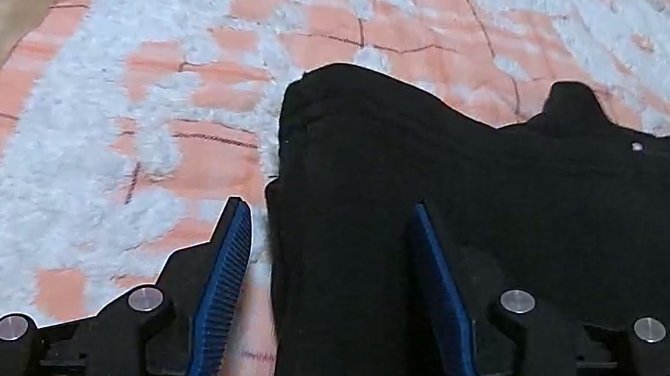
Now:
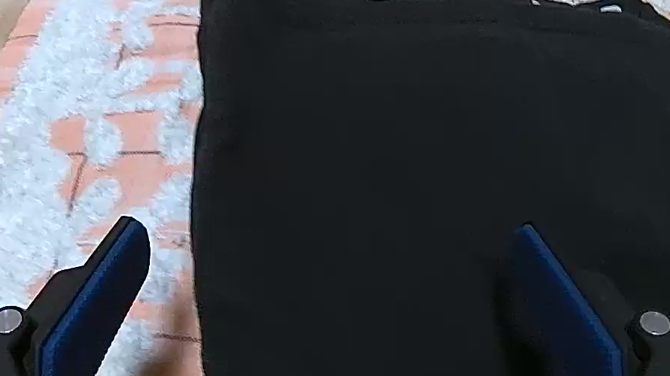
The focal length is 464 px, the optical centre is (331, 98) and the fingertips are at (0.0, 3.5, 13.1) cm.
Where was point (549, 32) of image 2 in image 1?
[656, 189]
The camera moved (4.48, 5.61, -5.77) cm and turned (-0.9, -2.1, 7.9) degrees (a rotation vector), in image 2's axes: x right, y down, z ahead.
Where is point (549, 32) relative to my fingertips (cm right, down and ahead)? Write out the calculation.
In image 1: (656, 189)
Lens distortion: too large to triangulate
Depth by eye ≈ 23.9 cm
Right of the camera ≈ 12.3 cm
Down from the camera ≈ -3.7 cm
From the fingertips = (right, down, depth) - fingertips = (12.3, -3.7, 23.9) - (0.0, 3.5, 13.1) = (12.3, -7.2, 10.8) cm
Is that point where the fingertips would close? no
